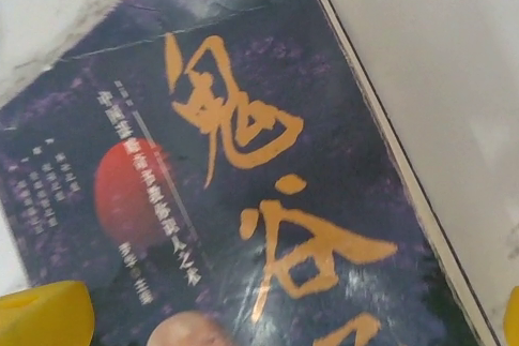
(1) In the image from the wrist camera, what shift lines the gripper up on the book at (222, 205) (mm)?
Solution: Left 23 mm; up 3 mm
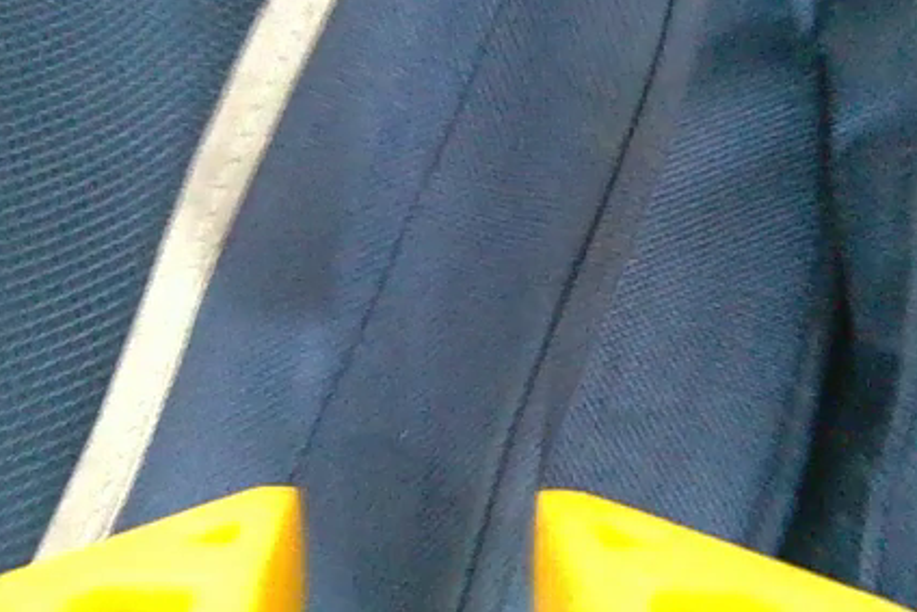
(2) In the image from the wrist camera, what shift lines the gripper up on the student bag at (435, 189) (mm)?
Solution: Right 2 mm; up 15 mm
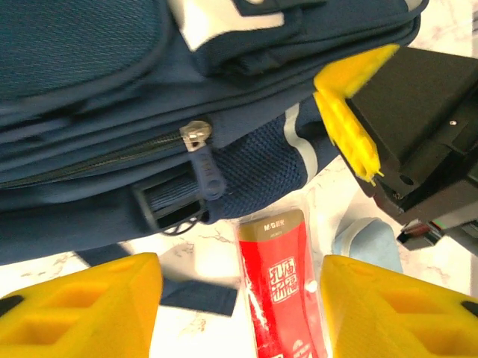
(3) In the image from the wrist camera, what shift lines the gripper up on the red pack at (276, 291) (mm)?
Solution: Right 33 mm; down 151 mm
